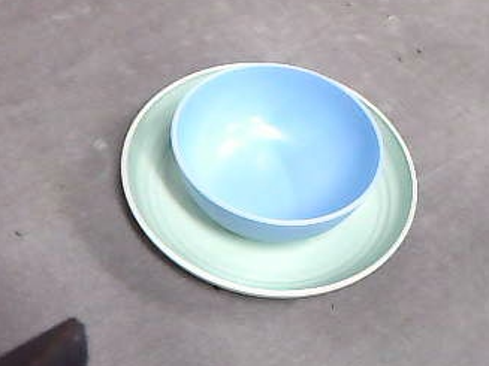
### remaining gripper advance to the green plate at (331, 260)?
0.295 m

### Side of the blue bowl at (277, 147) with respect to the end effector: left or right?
Left

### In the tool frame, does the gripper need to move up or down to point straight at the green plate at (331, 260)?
Down

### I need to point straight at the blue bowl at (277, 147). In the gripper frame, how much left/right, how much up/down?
0.047 m to the left / 0.085 m down

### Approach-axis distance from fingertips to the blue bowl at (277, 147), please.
0.362 m

